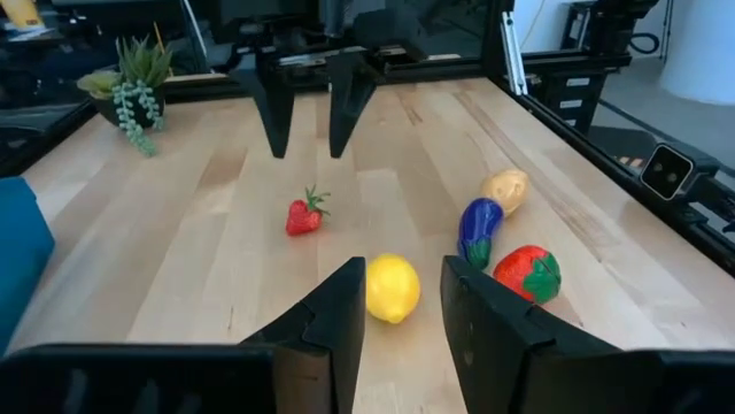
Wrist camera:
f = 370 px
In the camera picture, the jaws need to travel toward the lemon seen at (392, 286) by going down.
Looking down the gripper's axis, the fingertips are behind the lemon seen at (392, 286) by 12.2 cm.
